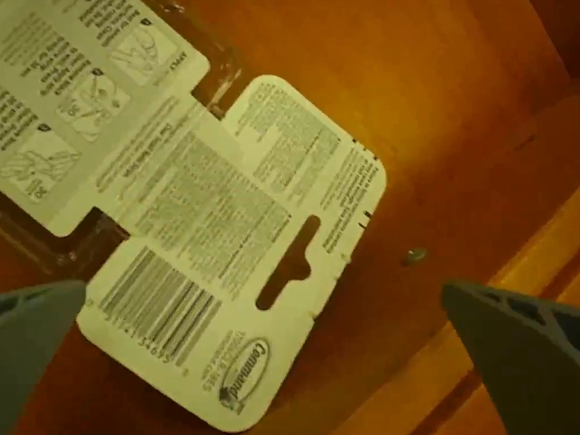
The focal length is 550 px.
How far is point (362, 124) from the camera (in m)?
0.23
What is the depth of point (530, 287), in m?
0.15
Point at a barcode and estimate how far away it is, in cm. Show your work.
Position in the image: (154, 300)
Edge pixels: (120, 279), (198, 337)
Size in pixels = √((198 − 120)² + (337 − 279)²) = 97 px
Actual size ≈ 2.6 cm
Distance = focal length × actual size ÷ size in pixels = 550 × 2.6 ÷ 97 = 14.7 cm
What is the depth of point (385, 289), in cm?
17.1
